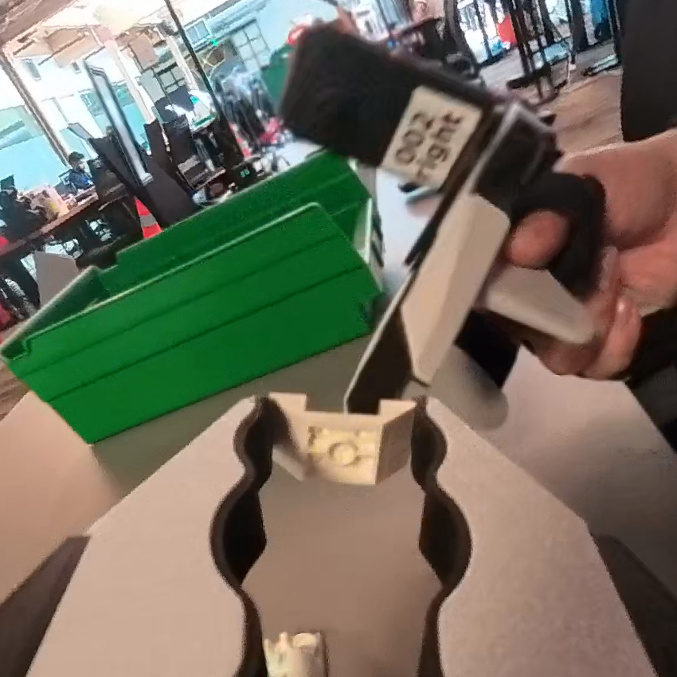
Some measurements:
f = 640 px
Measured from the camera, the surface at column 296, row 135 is 30.1 cm away.
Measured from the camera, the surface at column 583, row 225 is 22.7 cm away.
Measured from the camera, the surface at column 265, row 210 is 66.4 cm away.
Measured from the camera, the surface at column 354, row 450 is 13.3 cm away.
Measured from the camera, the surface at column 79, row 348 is 49.7 cm away.
